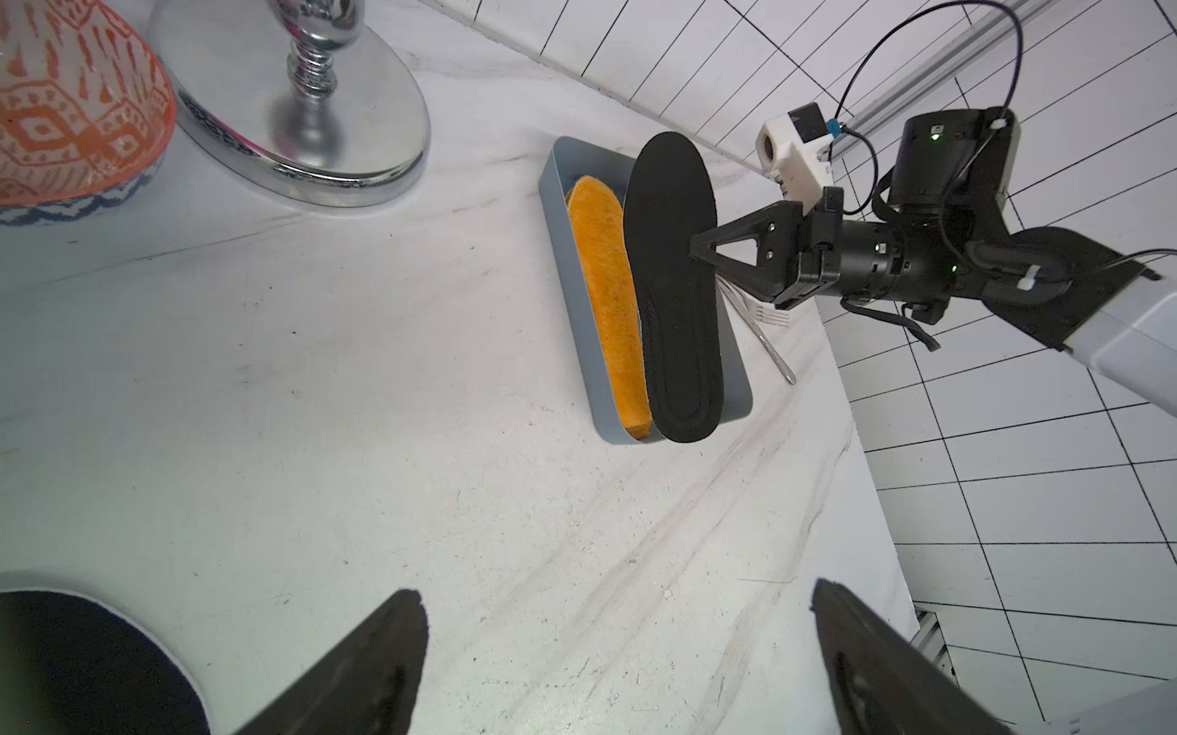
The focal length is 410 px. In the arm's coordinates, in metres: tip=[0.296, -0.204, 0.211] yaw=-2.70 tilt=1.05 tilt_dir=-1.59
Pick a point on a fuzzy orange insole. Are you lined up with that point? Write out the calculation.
Fuzzy orange insole: pixel (594, 207)
Going straight down, the gripper lands at: (395, 580)
Offset right in the picture ≈ 0.113 m
Offset up in the picture ≈ 0.298 m
Picture right, in the arm's axes = (cos(yaw), sin(yaw)) = (cos(-2.70), sin(-2.70)) = (-0.904, -0.427)
Picture up, in the arm's axes = (-sin(yaw), cos(yaw)) = (0.427, -0.904)
Move = offset right * picture right + offset up * picture up = 0.113 * (-0.904, -0.427) + 0.298 * (0.427, -0.904) = (0.025, -0.318) m
Target = tip + move = (0.296, -0.204) + (0.025, -0.318) = (0.321, -0.522) m
Length of the move = sqrt(0.025^2 + (-0.318)^2) = 0.319 m
Lined up (within 0.02 m)? 0.319 >= 0.02, so no
